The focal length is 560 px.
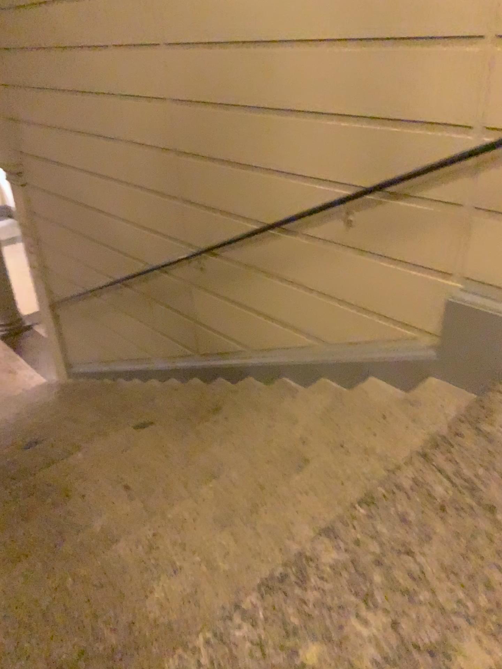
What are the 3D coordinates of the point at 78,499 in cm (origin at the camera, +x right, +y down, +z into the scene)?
(-82, 82, 267)

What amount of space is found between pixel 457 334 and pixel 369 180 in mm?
795

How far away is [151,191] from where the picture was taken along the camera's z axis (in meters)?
3.91

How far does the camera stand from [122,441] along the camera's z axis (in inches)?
131

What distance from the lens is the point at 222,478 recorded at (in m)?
2.33

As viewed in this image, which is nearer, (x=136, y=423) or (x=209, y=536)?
(x=209, y=536)

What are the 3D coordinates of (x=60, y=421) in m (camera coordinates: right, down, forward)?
(-1.52, 0.75, 4.48)

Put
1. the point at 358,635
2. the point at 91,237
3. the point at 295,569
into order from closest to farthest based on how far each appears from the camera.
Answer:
1. the point at 358,635
2. the point at 295,569
3. the point at 91,237

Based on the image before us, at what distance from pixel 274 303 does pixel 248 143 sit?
3.03 ft

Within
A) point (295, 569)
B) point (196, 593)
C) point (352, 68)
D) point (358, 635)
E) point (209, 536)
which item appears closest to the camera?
point (358, 635)

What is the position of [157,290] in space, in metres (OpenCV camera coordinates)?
(-0.73, -0.29, 4.39)

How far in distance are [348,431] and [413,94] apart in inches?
55.7

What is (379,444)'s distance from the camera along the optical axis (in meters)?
2.21

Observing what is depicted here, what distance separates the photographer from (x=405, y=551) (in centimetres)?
158

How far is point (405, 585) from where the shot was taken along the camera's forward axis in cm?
148

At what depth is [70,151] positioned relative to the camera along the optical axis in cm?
453

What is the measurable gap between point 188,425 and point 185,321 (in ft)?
3.85

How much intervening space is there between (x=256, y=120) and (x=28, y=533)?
7.48ft

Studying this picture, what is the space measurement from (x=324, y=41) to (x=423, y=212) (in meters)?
0.87

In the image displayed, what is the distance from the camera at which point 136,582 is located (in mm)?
1797

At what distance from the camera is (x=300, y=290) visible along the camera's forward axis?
10.3ft

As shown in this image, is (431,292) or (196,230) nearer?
(431,292)
